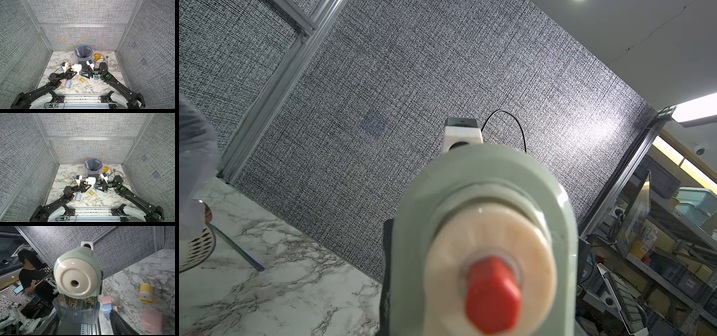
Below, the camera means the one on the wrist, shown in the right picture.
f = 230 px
The red knob at (491, 295) has a depth from the camera of 4.9 centimeters.
The offset in depth of the spot at pixel (476, 105) relative to the spot at pixel (251, 327) is 32.7 centimeters.
The spot at pixel (582, 96) and the spot at pixel (476, 105) sit about 33.3 centimeters from each other.
